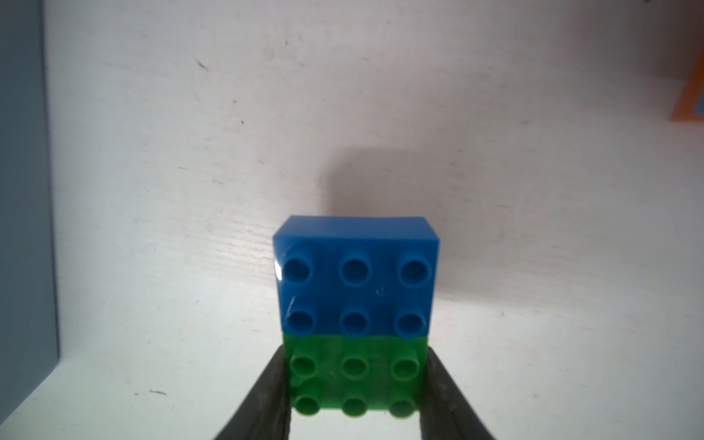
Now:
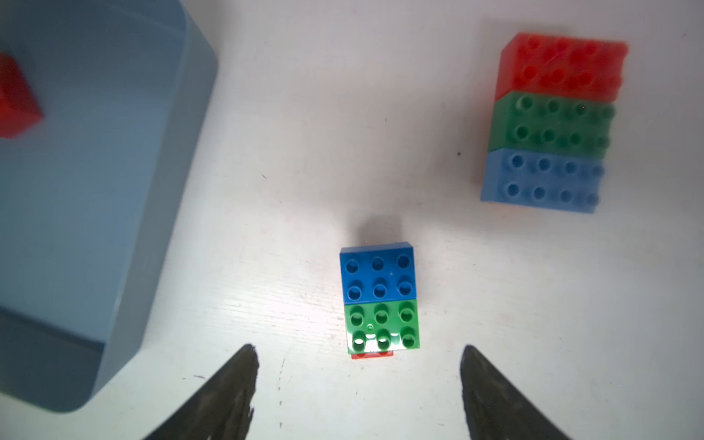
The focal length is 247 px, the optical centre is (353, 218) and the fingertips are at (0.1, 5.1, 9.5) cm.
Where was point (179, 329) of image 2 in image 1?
[112, 334]
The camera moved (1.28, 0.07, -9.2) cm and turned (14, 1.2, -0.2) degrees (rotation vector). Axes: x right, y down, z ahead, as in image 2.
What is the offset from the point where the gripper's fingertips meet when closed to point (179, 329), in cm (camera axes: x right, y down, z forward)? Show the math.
Same point in image 1: (112, 334)
Lens distortion: small
Corrected for the turn = (112, 334) rotated by (-14, -1.2, 0.2) degrees = (59, 422)
Disparity in x = 59 − 179 = -120 px
Pixels from centre = 59 − 353 = -294 px
Depth = (focal length × move right − pixels from centre × move ahead) ÷ disparity = (247 × 1.28 − (-294) × (-9.2)) ÷ (-120) = (316.16 − 2704.8) ÷ (-120) = -2388.64 ÷ (-120) = 19.9 cm
Right of the camera ≈ -14.1 cm
Down from the camera ≈ 8.3 cm
From the fingertips = (right, down, depth) − fingertips = (-14.1, 8.3, 19.9) − (0.1, 5.1, 9.5) = (-14.2, 3.2, 10.4) cm
Would the fingertips close on that exact spot? no
